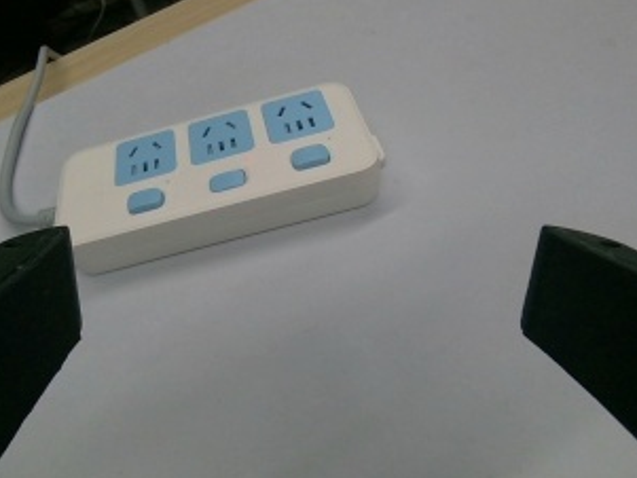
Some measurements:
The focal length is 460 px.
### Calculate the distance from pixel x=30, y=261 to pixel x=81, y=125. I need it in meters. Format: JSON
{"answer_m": 0.281}

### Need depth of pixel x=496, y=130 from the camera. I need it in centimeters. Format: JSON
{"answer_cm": 26.2}

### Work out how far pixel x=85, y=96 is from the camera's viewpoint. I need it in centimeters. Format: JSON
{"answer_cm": 33.1}

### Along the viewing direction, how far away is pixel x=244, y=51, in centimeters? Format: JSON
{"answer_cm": 33.6}

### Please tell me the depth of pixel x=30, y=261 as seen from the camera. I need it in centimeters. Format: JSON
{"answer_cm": 7.1}

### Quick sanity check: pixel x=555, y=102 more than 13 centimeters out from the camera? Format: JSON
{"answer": true}

